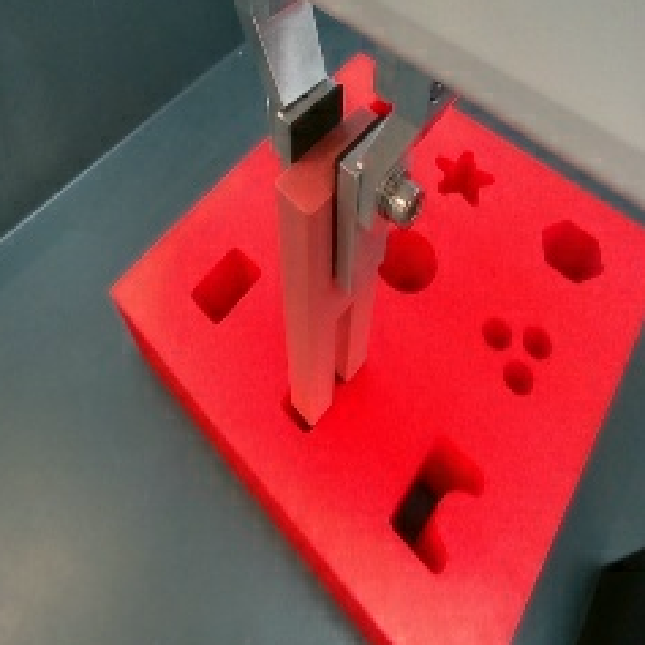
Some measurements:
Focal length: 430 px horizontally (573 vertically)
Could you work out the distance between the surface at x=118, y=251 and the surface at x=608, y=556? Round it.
34 cm
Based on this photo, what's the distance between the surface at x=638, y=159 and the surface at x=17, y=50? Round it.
36 cm
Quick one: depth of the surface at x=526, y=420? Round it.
20 cm
